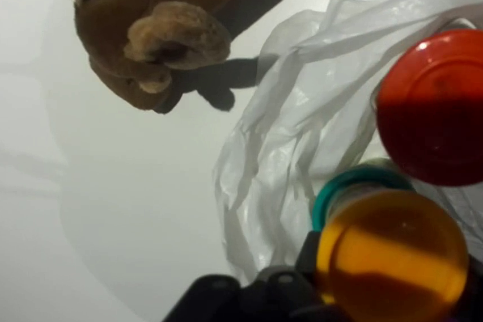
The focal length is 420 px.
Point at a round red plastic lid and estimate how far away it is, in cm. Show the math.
Location: (460, 91)
Opposite edges: (459, 29), (459, 185)
Size in pixels = 185 - 29 = 156 px
Real size ≈ 4.3 cm
Distance = focal length × real size / size in pixels = 420 × 4.3 / 156 = 11.6 cm
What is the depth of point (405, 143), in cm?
12.4
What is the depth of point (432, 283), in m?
0.14
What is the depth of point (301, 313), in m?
0.10
